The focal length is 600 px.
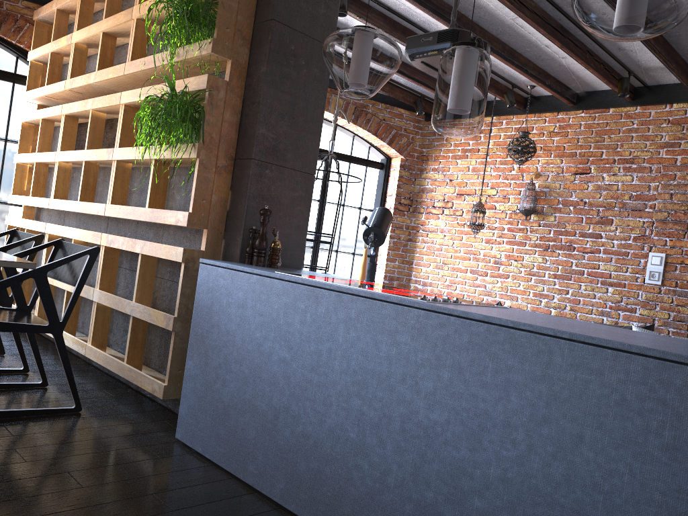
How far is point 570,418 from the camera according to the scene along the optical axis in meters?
1.46

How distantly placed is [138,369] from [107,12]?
229 cm

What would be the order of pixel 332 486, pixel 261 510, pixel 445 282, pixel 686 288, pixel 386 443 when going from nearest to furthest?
pixel 386 443 < pixel 332 486 < pixel 261 510 < pixel 686 288 < pixel 445 282

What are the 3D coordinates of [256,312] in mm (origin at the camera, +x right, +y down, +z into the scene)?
(-350, 200, 2378)

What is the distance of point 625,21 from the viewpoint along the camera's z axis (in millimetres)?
1783

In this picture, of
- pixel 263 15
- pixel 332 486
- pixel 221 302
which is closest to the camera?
pixel 332 486

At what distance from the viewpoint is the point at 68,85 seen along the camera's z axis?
4.08m

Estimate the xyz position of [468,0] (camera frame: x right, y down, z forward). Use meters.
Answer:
(0.82, -1.73, 3.93)

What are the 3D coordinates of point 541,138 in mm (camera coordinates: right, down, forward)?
(1898, -1191, 5734)

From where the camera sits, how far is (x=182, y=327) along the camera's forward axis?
2855 mm

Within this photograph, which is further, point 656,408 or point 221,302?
point 221,302

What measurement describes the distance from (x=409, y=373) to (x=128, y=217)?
2070 millimetres

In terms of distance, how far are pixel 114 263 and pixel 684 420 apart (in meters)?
3.08

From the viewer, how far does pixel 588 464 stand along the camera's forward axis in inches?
55.8

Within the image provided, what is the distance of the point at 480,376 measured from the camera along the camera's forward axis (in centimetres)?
164

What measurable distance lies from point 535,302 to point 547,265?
14.3 inches

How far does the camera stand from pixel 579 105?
5440 mm

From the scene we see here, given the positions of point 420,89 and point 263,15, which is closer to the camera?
point 263,15

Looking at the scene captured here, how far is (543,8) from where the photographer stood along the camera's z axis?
389 cm

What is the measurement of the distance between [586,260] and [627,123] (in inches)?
48.4

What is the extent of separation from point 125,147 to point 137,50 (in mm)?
571

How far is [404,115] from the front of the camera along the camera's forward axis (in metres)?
6.64

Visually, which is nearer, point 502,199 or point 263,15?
point 263,15
